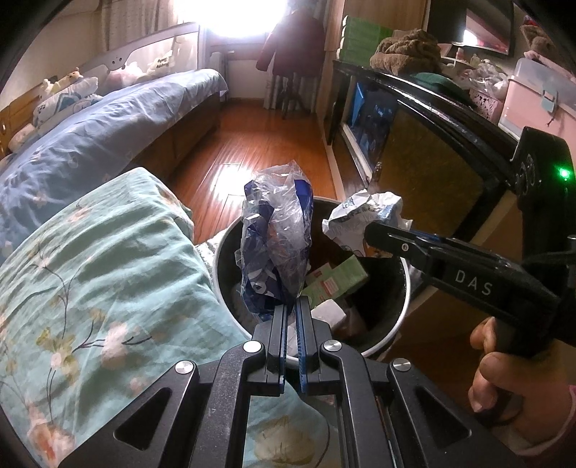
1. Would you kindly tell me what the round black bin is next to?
The round black bin is next to a bed with a floral cover.
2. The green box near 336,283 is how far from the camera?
26.1 centimeters.
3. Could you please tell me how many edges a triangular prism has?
Nine edges
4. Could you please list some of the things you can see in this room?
I can see beds, pillows, a wooden floor, a bin, plastic wrappers, a dark cabinet and a person's hand.
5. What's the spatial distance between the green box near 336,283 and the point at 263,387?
20.5 centimeters.
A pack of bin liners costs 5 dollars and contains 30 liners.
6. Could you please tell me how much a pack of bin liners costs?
A pack of bin liners costs 5 dollars.
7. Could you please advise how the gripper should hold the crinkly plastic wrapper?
Gently, pinching a gathered fold
